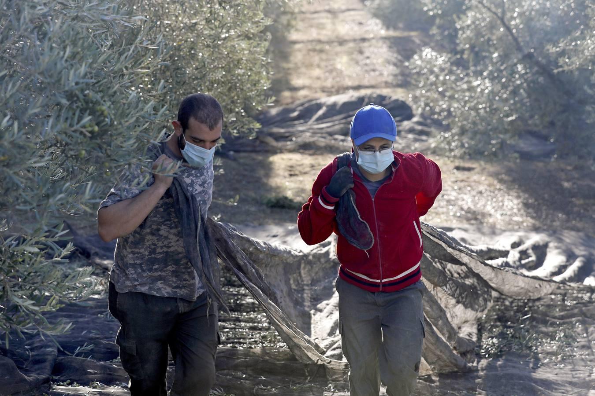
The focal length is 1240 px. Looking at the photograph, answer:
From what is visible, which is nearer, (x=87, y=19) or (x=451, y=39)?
(x=87, y=19)

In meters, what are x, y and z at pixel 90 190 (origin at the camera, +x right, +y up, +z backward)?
(-0.87, 0.03, -5.20)

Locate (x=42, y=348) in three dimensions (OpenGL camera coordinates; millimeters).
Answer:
(-1969, -1161, -9586)

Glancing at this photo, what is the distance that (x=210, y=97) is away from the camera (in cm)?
660

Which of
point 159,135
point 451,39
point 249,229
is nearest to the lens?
point 159,135

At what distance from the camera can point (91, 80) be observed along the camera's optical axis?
4672mm

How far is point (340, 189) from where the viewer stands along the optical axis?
22.3 ft

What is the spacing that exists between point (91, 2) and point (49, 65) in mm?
1048

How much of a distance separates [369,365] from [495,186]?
19.1 meters

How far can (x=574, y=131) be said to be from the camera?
27.1 meters

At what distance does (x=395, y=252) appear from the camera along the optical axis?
6.96 metres

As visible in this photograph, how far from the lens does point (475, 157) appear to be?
94.8ft

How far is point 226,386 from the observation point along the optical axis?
921 cm

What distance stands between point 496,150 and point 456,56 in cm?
290

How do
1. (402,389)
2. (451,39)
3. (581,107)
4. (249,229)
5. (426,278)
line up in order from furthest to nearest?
(451,39) > (581,107) > (249,229) > (426,278) > (402,389)

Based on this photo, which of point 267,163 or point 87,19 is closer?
point 87,19

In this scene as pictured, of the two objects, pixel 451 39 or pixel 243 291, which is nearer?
pixel 243 291

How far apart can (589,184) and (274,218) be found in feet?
25.7

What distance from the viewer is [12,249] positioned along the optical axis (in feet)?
16.1

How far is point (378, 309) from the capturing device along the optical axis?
7113 mm

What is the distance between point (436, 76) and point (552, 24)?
5669mm

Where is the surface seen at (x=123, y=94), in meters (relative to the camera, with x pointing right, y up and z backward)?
(-0.76, 0.45, -5.44)

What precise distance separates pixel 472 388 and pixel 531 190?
1616cm
